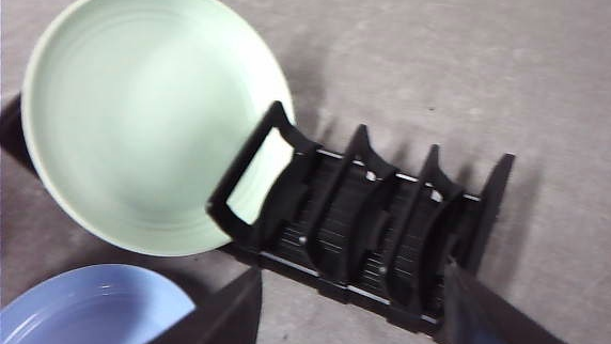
In the gripper's forward direction, the gap from the tips to the black plate rack seen at (366, 232) measures 22.5 cm.
To line the gripper up with the blue plate seen at (79, 322) in its own frame, it must move 17.4 cm down.
The forward distance from the fingertips along the gripper's axis to the blue plate seen at (79, 322) is 20.0 cm.
